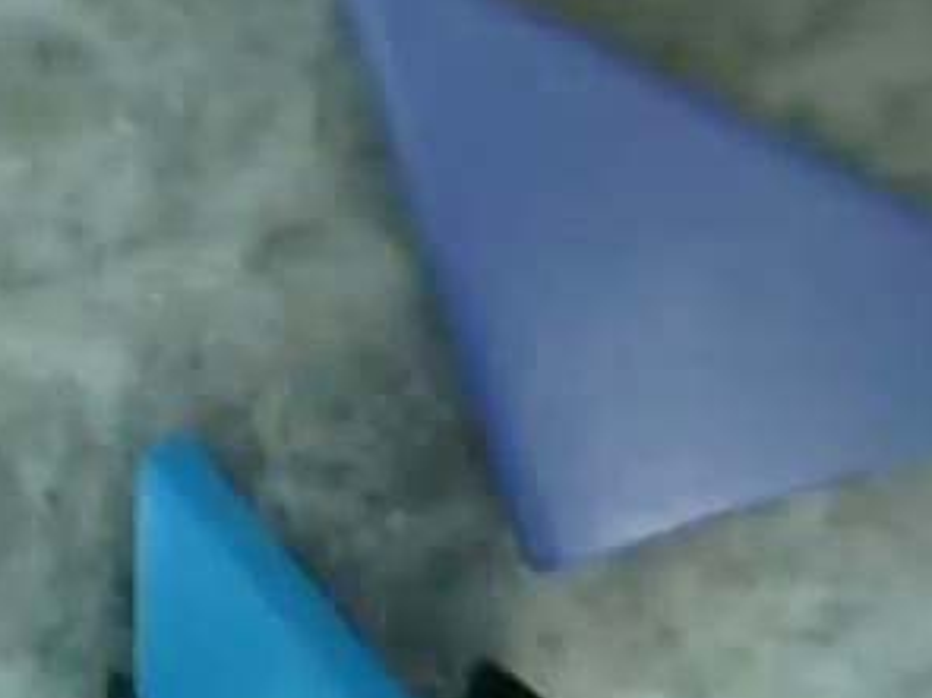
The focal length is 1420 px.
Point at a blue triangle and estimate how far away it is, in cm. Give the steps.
Pixel: (702, 323)
Edges: (540, 562), (763, 133)
Size in the image = sqrt((763 - 540)**2 + (562 - 133)**2) = 483 px
True size ~ 3.3 cm
Distance from the camera = focal length * true size / size in the image = 1420 * 3.3 / 483 = 9.7 cm
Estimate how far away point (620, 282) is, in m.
0.096
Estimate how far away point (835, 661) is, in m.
0.121
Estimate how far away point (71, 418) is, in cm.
10.7
